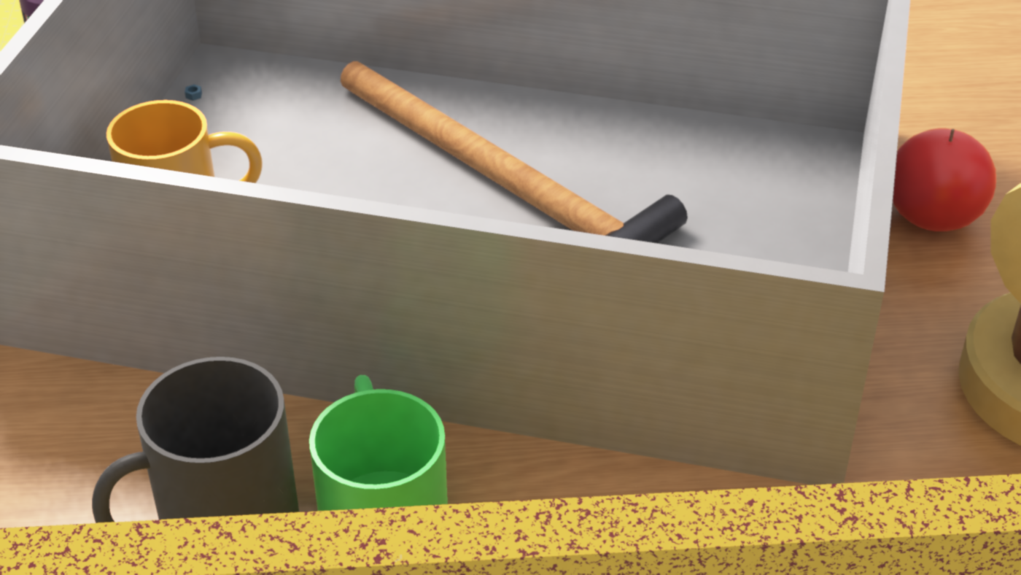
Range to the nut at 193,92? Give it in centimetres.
132 centimetres

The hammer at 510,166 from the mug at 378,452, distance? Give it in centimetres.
30 centimetres

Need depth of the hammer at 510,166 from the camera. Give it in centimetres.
122 centimetres

